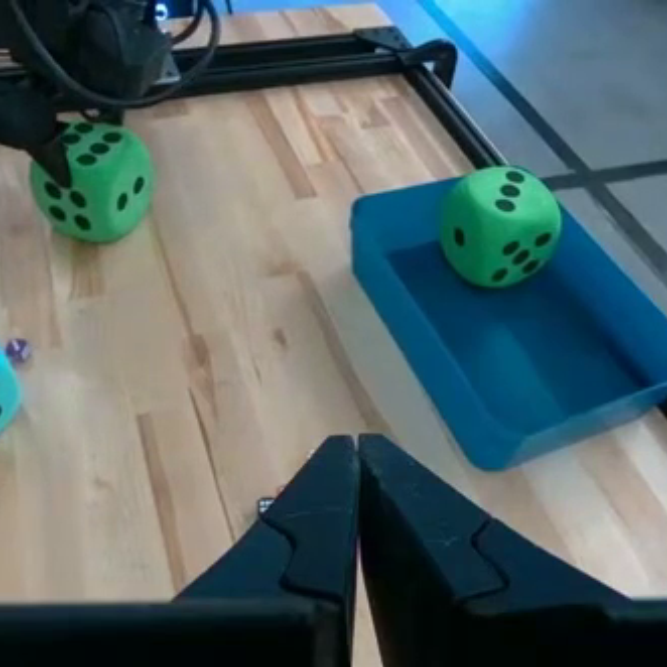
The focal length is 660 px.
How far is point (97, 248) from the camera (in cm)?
59.6
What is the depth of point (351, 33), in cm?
84.2
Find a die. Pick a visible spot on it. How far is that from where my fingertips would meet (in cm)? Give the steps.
Where the fingertips would meet: at (370, 470), depth: about 10.9 cm
Die: at (500, 214), depth: about 54.2 cm
Forward = object depth - fingertip depth = 54.2 - 10.9 = 43.3 cm
Right of the fingertips: about 15.0 cm
Down from the fingertips: about -13.7 cm
Distance = sqrt(forward^2 + right^2 + down^2) = sqrt(43.3^2 + 15.0^2 + (-13.7)^2) = 47.8 cm
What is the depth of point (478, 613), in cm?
5.5
